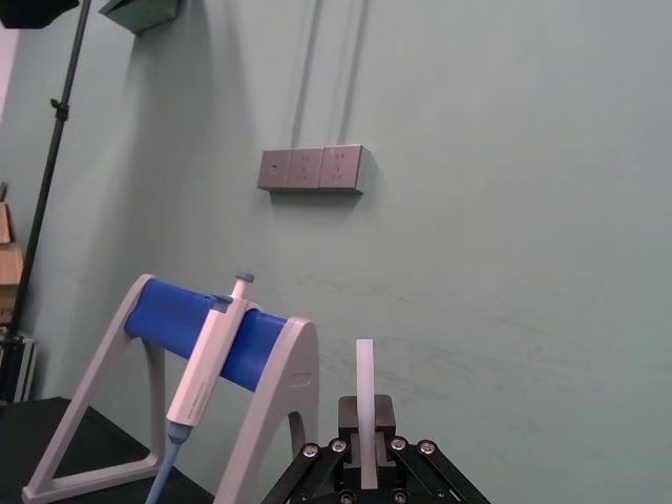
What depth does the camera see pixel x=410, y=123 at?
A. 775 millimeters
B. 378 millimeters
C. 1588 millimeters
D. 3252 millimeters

A.

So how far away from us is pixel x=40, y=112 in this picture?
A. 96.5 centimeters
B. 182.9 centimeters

B.

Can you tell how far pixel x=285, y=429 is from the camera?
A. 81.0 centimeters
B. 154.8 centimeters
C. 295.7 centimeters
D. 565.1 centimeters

A.

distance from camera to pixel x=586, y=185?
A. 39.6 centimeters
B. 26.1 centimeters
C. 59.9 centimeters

C.

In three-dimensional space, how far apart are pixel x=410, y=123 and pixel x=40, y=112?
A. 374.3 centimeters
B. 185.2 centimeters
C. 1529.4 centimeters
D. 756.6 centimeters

B.

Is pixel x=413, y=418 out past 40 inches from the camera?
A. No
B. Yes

A.

